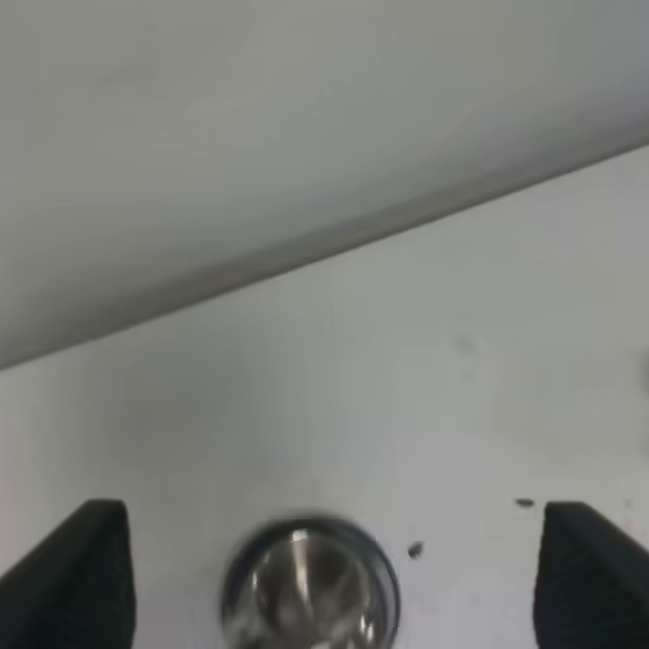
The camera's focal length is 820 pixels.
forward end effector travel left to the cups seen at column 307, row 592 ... 9.4 inches
